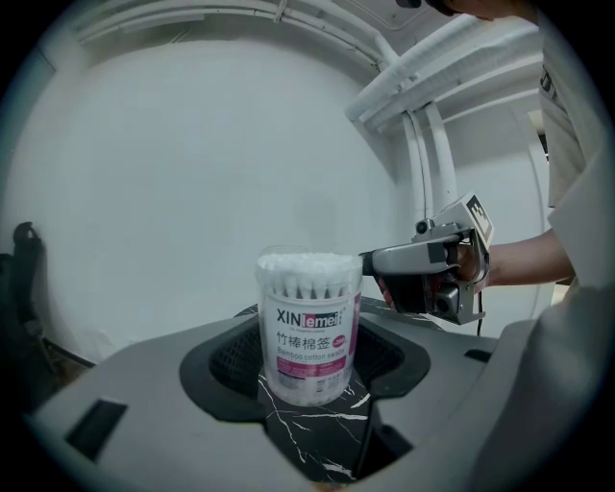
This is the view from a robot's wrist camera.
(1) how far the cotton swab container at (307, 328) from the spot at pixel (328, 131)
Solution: approx. 1230 mm
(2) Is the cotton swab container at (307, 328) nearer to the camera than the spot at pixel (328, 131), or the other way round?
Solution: the cotton swab container at (307, 328)
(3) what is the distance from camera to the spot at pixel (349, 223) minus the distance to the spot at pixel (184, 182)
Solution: approx. 402 mm
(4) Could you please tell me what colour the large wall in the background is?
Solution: The wall in the background is white.
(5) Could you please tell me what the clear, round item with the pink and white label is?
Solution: It is a container of bamboo cotton swabs.
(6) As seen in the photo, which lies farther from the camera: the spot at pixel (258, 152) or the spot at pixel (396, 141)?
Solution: the spot at pixel (396, 141)
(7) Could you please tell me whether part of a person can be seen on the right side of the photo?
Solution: Yes, it can.
